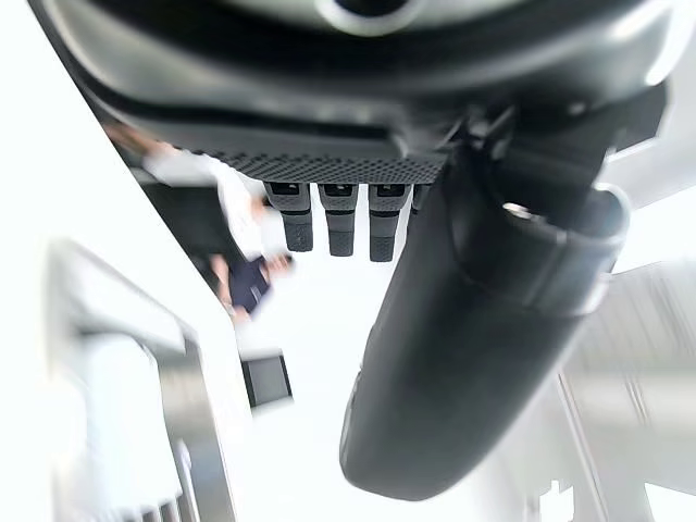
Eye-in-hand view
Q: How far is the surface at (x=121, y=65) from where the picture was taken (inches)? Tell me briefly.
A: Close to 1.8 inches.
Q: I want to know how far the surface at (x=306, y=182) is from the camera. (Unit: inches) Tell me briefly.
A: Somewhere near 3.4 inches.
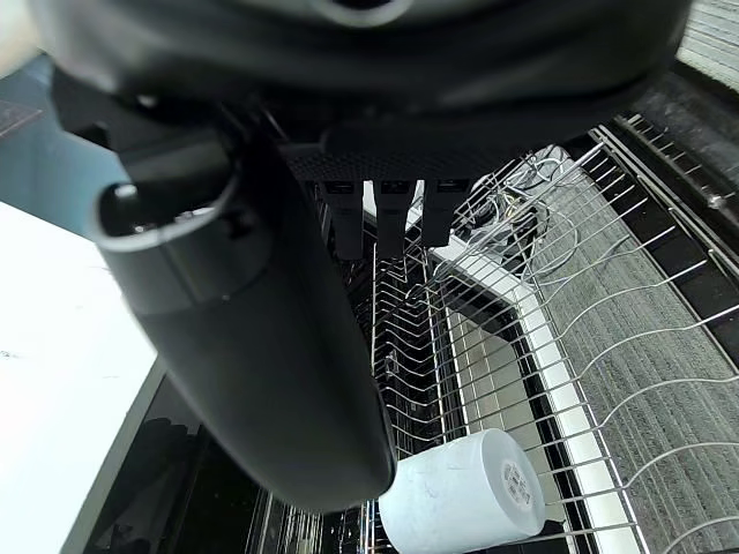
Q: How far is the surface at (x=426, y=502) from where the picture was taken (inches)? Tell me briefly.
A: Close to 11.3 inches.
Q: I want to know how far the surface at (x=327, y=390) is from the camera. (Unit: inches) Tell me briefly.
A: Somewhere near 2.6 inches.
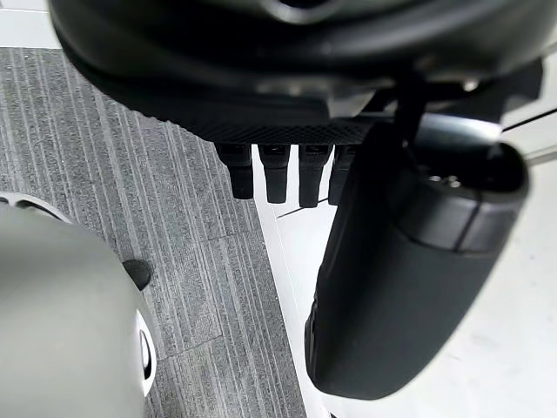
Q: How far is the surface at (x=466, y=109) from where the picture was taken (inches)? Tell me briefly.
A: Close to 1.8 inches.
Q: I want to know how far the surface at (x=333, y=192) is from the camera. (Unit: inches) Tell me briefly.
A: Somewhere near 5.3 inches.
